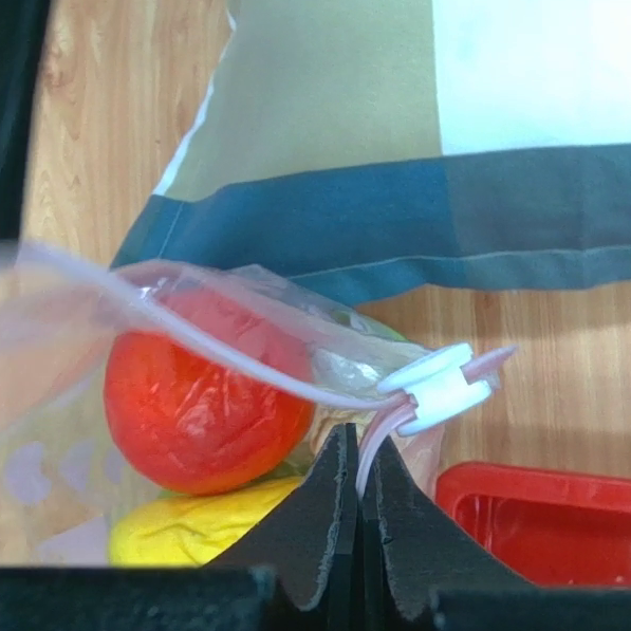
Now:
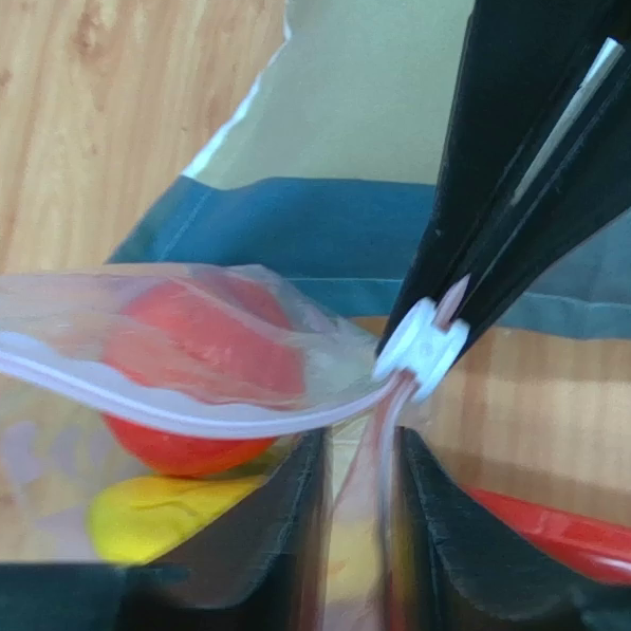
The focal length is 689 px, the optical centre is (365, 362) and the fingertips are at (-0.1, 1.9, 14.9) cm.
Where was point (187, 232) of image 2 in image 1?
[167, 250]
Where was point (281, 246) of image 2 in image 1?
[256, 250]
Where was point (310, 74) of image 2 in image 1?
[250, 67]
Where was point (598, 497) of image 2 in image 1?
out of view
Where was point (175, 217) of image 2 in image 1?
[153, 237]
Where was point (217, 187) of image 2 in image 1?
[187, 200]
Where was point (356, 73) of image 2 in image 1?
[286, 60]
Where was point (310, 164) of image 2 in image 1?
[260, 164]
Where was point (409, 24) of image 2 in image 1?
out of view
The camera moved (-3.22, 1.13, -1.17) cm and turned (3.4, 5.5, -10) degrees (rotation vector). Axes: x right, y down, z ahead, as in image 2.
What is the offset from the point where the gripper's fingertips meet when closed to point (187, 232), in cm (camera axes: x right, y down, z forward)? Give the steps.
Match in image 1: (167, 250)
Lens distortion: small
With the camera's turn undone = (167, 250) rotated by (-3.4, -5.5, 10) degrees = (115, 249)
Disparity in x = 115 - 187 = -72 px
Pixels from centre = 115 - 365 = -250 px
Depth = (focal length * move right - pixels from centre * move ahead) / disparity = (689 * (-3.22) - (-250) * (-1.17)) / (-72) = (-2218.58 - 292.5) / (-72) = -2511.08 / (-72) = 34.9 cm
Right of the camera = (x - centre x) * depth / focal length = (187 - 365) * 34.9 / 689 = -9.0 cm
Down from the camera = (y - centre y) * depth / focal length = (232 - 362) * 34.9 / 689 = -6.6 cm
Offset = (right, down, depth) - fingertips = (-9.0, -6.6, 34.9) - (-0.1, 1.9, 14.9) = (-8.9, -8.5, 20.0) cm
Would the fingertips close on that exact spot? no
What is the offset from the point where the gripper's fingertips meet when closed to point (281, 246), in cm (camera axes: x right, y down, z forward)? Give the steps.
Match in image 1: (256, 250)
Lens distortion: small
With the camera's turn undone = (256, 250) rotated by (-3.4, -5.5, 10) degrees = (206, 267)
Disparity in x = 206 - 281 = -75 px
Pixels from centre = 206 - 365 = -159 px
Depth = (focal length * move right - pixels from centre * move ahead) / disparity = (689 * (-3.22) - (-159) * (-1.17)) / (-75) = (-2218.58 - 186.03) / (-75) = -2404.61 / (-75) = 32.1 cm
Right of the camera = (x - centre x) * depth / focal length = (281 - 365) * 32.1 / 689 = -3.9 cm
Down from the camera = (y - centre y) * depth / focal length = (246 - 362) * 32.1 / 689 = -5.4 cm
Offset = (right, down, depth) - fingertips = (-3.9, -5.4, 32.1) - (-0.1, 1.9, 14.9) = (-3.8, -7.3, 17.2) cm
Would the fingertips close on that exact spot? no
